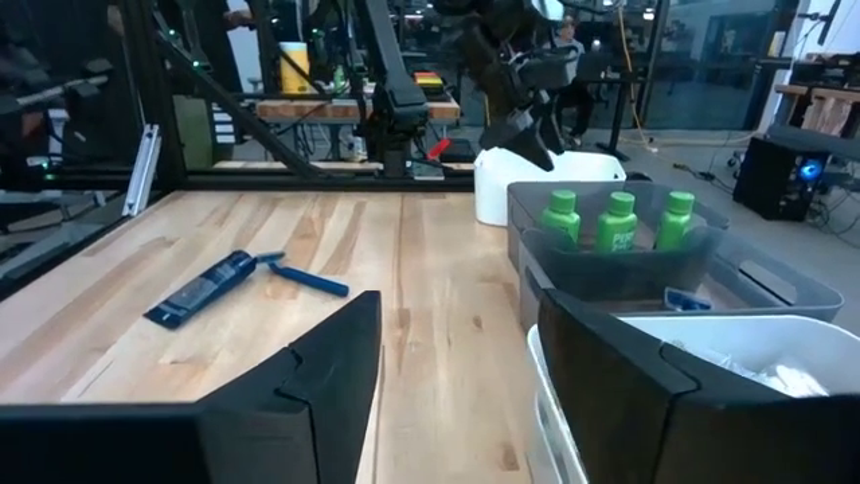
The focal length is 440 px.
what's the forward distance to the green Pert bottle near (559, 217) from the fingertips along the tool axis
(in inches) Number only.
11.8
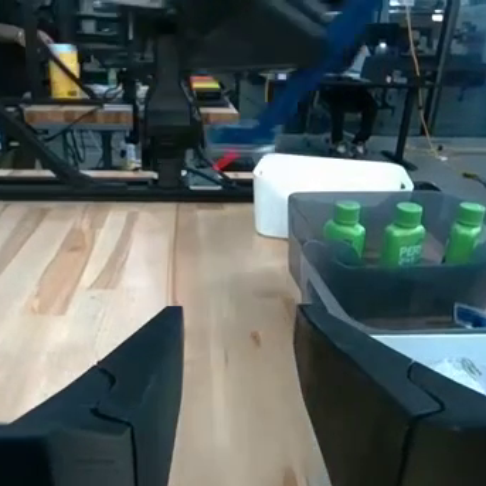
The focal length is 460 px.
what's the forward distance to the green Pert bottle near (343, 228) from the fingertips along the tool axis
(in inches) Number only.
11.9
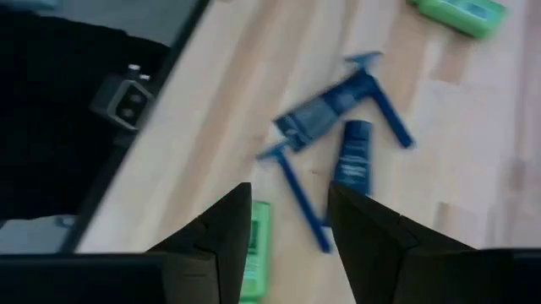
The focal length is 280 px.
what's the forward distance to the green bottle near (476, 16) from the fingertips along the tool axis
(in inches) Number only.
8.7
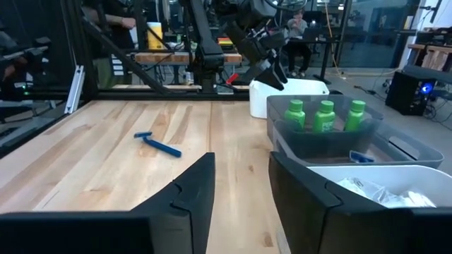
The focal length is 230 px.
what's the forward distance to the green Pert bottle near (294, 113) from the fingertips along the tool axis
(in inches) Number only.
11.8
